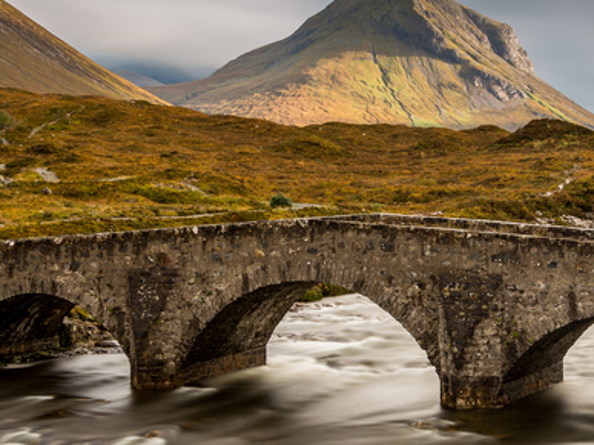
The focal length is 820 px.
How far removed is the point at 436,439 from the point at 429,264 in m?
4.18

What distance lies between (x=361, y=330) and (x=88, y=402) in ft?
37.5

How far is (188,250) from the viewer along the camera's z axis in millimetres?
23824

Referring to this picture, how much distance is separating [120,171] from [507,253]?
5983cm

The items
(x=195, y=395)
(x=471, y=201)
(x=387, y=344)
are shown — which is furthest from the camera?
(x=471, y=201)

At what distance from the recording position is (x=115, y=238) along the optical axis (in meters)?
24.8

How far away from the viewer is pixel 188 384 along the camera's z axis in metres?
24.9

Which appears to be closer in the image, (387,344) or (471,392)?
(471,392)

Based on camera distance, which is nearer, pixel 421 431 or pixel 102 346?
pixel 421 431

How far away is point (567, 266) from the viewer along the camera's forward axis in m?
17.2

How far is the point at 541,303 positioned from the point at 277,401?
898 cm

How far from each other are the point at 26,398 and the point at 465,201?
3887 cm

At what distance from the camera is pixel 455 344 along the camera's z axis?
19.6 metres

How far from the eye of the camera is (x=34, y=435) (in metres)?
22.1

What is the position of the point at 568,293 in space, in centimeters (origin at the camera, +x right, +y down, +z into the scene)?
(591, 155, 1722)

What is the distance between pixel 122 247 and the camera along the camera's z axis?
81.2 ft

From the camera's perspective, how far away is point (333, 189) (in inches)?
2827

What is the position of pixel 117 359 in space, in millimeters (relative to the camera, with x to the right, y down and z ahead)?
(-6224, 4850, 29675)

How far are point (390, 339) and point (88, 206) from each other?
3109 cm

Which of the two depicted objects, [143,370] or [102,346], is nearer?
[143,370]

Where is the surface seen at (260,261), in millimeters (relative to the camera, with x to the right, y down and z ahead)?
(-959, 1084, 22765)

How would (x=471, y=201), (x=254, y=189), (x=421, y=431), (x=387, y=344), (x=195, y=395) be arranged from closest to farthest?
(x=421, y=431) < (x=195, y=395) < (x=387, y=344) < (x=471, y=201) < (x=254, y=189)

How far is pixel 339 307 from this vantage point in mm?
36980
